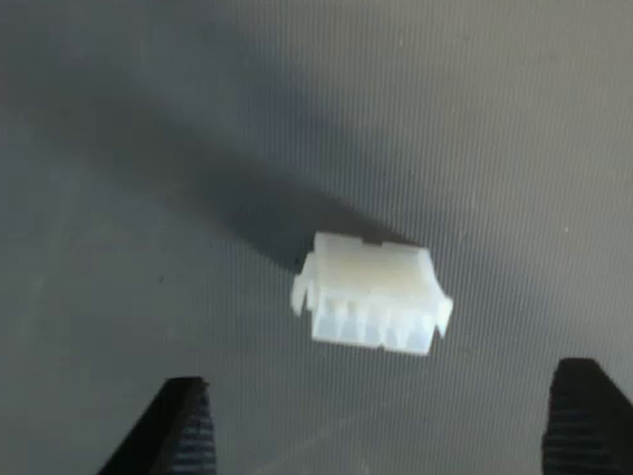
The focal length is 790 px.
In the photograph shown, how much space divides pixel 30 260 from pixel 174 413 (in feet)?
0.24

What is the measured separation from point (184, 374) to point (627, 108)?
0.361 feet

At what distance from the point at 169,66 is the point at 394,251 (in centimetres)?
5.8

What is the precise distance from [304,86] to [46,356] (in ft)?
0.27

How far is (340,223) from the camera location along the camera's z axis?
0.17 metres

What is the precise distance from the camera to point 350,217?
0.540 feet

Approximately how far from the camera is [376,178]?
0.529ft

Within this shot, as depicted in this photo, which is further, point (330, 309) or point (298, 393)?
point (298, 393)

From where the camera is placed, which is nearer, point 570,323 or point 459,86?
point 459,86

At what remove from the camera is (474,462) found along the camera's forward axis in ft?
0.62

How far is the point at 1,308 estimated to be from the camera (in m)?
0.17

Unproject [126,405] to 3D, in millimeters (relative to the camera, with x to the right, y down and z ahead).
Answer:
(-43, 38, 182)

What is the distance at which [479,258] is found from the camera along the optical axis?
16.9 centimetres

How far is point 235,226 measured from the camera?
6.51 inches

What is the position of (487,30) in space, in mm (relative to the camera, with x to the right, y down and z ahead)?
(33, -40, 150)

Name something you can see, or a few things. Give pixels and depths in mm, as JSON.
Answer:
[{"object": "white terminal", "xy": [371, 313], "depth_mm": 147}]

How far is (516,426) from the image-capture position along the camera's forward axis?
0.610 ft

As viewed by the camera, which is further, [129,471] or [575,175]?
[575,175]
